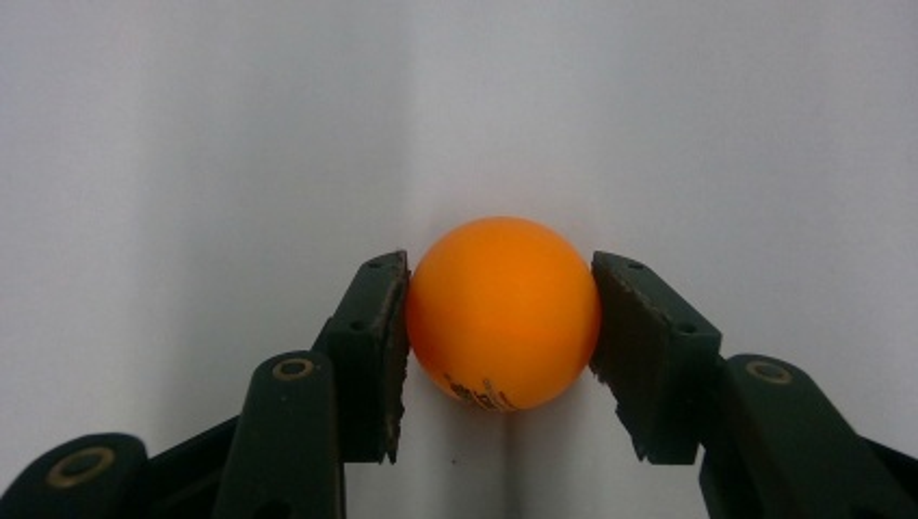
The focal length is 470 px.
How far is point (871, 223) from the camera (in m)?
0.123
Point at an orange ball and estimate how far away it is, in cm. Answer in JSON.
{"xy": [503, 314], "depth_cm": 7.4}
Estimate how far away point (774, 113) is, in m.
0.127
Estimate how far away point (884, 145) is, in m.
0.125
